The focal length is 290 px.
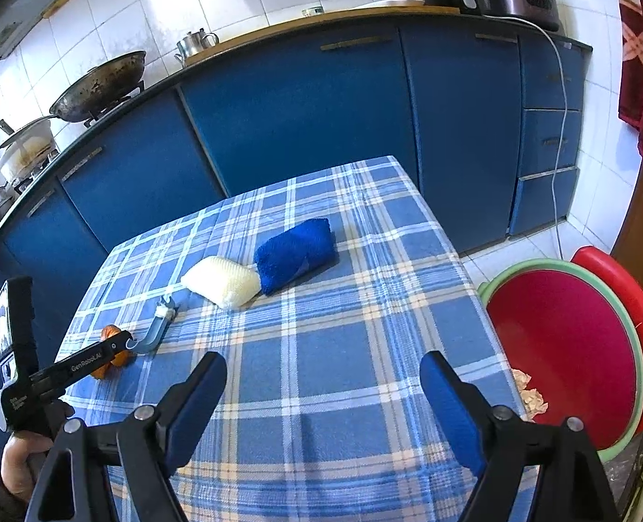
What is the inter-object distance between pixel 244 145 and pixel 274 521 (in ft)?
1.98

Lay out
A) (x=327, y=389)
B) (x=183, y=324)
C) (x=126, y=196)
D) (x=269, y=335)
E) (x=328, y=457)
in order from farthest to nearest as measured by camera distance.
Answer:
1. (x=126, y=196)
2. (x=183, y=324)
3. (x=269, y=335)
4. (x=327, y=389)
5. (x=328, y=457)

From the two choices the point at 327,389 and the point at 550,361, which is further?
the point at 550,361

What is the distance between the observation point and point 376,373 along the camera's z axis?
0.18 meters

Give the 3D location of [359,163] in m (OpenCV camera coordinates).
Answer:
(0.055, -0.145, 0.402)

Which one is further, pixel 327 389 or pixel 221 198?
pixel 221 198

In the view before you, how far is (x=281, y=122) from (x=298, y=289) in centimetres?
42.2

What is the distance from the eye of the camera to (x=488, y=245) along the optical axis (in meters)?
0.93

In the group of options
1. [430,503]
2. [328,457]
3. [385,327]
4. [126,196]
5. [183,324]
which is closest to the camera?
[430,503]

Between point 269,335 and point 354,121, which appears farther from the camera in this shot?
point 354,121

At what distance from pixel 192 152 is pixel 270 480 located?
1.938ft

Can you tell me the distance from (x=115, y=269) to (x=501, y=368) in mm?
538

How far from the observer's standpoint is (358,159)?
2.033 feet

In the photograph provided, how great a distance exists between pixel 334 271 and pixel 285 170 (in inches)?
16.26

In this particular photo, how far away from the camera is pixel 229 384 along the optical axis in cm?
20.0

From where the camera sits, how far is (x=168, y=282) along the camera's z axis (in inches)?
12.51

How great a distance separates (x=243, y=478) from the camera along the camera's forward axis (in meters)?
0.14

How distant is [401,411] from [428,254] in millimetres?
139

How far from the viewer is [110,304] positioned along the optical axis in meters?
0.33

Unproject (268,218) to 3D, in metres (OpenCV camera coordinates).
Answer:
(-0.067, -0.055, 0.355)

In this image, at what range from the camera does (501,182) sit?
0.74 metres

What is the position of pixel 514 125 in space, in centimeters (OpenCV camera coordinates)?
(55.1, -40.2, 61.2)

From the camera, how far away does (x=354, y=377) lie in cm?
18.1
